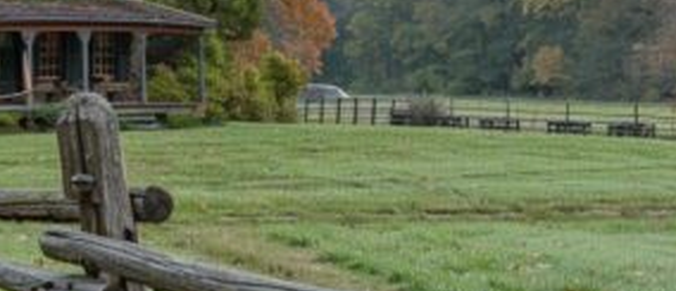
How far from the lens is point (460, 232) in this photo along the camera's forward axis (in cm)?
1651

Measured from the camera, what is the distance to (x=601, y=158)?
28746mm

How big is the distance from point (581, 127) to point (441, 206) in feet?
75.7

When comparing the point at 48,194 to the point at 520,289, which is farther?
the point at 520,289

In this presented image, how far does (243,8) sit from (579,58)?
3595 centimetres

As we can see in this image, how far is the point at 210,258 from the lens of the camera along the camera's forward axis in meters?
14.3

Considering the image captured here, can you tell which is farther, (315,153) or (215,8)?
(215,8)

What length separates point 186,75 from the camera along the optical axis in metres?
40.0

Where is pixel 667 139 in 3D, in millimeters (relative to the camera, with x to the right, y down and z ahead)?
(8871, -171, 38717)

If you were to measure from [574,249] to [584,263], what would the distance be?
1.23 metres

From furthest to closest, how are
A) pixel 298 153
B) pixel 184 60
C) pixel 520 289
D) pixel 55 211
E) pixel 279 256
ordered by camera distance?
pixel 184 60 → pixel 298 153 → pixel 279 256 → pixel 520 289 → pixel 55 211

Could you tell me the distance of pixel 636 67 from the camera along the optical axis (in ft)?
221

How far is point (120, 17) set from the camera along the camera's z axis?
36.4 meters

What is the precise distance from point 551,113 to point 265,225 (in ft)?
126

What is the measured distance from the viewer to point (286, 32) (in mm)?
55843

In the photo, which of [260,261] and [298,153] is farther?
[298,153]

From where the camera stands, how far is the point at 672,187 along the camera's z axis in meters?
23.0

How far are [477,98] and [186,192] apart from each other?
55.4 meters

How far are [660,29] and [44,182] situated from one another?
48.1 metres

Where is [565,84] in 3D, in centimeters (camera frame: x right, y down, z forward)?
(1206, -324, 7604)

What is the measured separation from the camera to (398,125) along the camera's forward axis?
4417cm

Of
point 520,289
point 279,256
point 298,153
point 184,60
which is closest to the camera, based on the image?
point 520,289

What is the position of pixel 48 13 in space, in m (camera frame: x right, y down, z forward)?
(-7.32, -3.34, 35.73)
